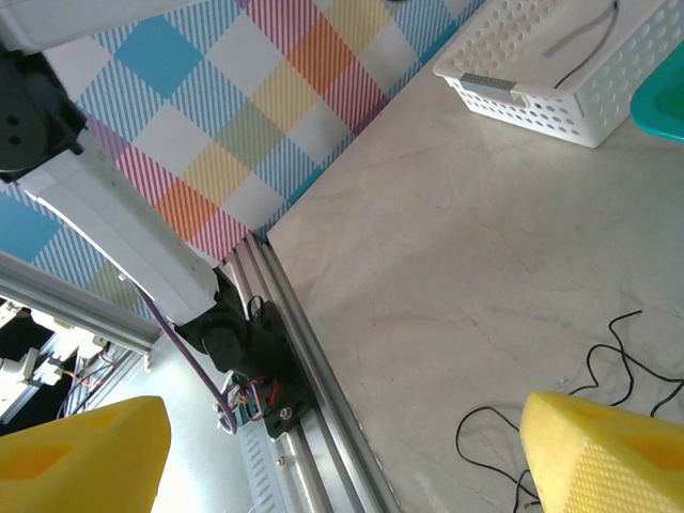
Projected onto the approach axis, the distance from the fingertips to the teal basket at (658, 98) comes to 22.1 cm.
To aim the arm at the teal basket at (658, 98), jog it 20.6 cm right and 4.6 cm up.
